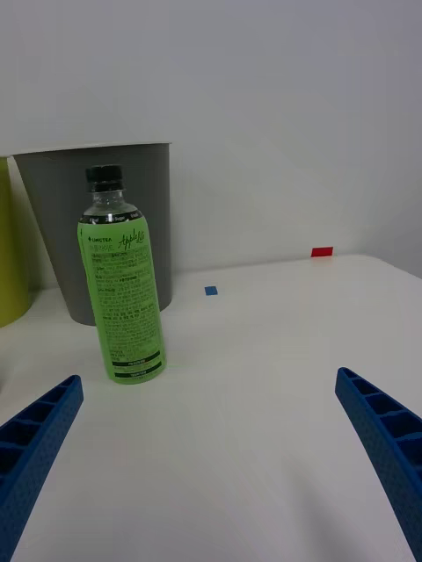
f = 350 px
From where this photo was taken, how far away is the gray bin at [58, 202]? I need it in cm. A rough figure will do. Its depth is about 40 cm.
Could you estimate how far the bright green plastic bottle at [122, 277] is from the camera? I need it in cm. A rough figure will do. Roughly 30 cm.
Ranking the spot at [80, 423] and the spot at [186, 218] by distance from the camera, which comes out farther? Probably the spot at [186, 218].
